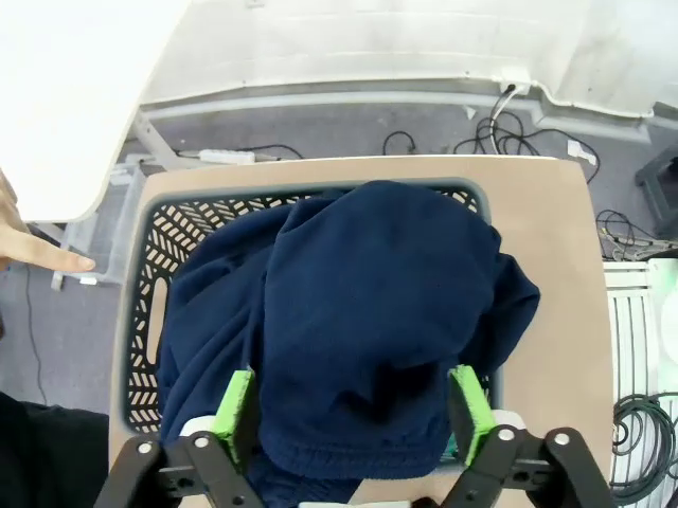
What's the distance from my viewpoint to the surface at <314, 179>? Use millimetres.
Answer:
I'd say 455 millimetres.
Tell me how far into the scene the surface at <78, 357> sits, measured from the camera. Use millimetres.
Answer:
Its depth is about 1376 millimetres.
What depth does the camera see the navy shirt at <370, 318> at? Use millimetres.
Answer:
156 millimetres, roughly.
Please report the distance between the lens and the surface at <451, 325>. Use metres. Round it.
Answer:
That's 0.16 metres.
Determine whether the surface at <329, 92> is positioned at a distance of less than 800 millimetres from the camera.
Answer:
No
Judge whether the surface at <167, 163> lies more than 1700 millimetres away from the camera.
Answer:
No
